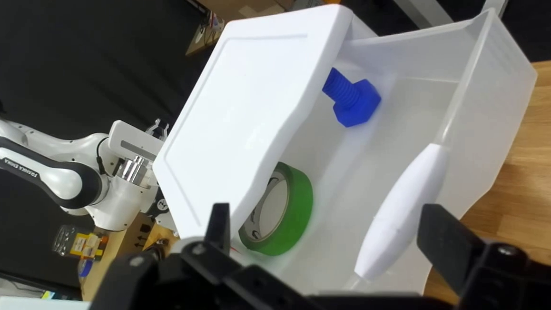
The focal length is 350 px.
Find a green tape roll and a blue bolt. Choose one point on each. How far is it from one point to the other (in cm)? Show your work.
Green tape roll: at (297, 210), depth ≈ 35.5 cm
Blue bolt: at (356, 102), depth ≈ 33.9 cm
Difference in the image plane ≈ 12.0 cm
Depth difference = 35.5 - 33.9 = 1.6 cm
Total distance = √(difference in the image plane² + depth difference²) = √(12.0² + 1.6²) = 12.1 cm
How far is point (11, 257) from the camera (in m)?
1.852
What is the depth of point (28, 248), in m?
1.883
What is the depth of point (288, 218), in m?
0.354
